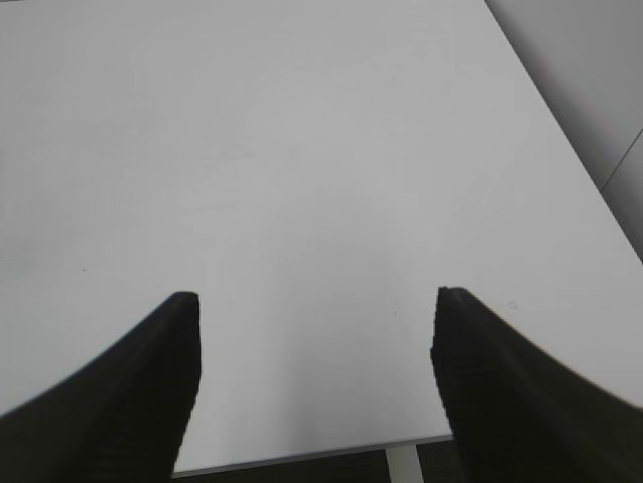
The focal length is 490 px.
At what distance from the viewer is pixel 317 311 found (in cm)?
37.4

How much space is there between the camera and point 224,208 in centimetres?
43.1

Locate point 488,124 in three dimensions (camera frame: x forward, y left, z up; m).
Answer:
(0.497, -0.166, 0.099)

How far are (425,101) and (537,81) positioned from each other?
15.3 cm

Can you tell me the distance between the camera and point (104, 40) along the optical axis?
1.875ft

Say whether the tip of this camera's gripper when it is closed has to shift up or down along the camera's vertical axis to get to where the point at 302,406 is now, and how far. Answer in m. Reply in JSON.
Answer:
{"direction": "down", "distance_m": 0.098}

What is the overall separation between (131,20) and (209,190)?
29.3 cm

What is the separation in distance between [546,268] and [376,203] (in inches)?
5.81

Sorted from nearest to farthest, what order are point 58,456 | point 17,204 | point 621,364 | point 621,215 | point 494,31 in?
point 58,456 < point 621,364 < point 17,204 < point 621,215 < point 494,31

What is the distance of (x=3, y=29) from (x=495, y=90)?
1.869 feet

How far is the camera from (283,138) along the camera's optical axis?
484 mm

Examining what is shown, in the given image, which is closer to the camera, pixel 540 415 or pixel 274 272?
pixel 540 415

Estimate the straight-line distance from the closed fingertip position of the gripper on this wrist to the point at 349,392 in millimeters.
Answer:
237

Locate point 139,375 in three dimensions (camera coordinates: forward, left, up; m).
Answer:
(0.084, 0.031, -0.026)

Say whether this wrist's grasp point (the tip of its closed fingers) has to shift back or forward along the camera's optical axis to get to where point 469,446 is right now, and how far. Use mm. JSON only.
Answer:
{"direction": "back", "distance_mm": 21}

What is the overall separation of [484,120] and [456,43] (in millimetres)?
129

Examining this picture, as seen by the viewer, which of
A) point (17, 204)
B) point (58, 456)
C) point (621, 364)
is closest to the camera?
point (58, 456)

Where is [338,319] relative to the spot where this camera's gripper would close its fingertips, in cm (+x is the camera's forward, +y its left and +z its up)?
(24.9, -1.2, -4.7)

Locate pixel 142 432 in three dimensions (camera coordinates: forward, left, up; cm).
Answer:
(8.5, 3.1, -3.6)

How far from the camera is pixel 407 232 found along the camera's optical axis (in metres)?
0.418

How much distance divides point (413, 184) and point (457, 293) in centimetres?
34.5

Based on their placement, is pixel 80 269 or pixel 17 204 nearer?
pixel 80 269

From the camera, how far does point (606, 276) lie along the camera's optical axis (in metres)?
0.395

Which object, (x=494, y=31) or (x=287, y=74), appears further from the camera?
(x=494, y=31)

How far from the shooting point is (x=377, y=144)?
479 millimetres

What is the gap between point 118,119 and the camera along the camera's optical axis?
49.6cm

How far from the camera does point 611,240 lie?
1.362 feet
